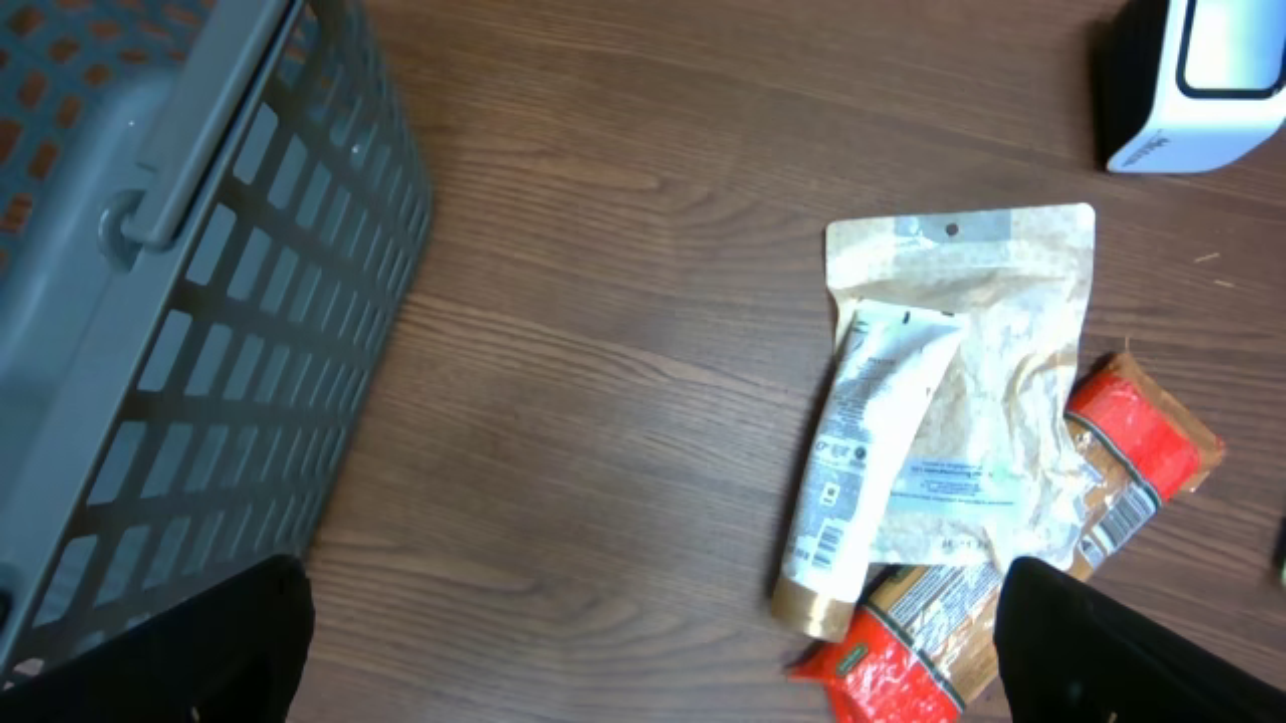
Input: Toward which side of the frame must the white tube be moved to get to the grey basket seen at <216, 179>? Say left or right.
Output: Left.
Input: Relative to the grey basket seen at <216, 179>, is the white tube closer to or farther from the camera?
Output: Farther.
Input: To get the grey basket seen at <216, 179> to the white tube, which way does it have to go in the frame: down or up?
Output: Down.
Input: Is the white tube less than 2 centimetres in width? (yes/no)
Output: No.
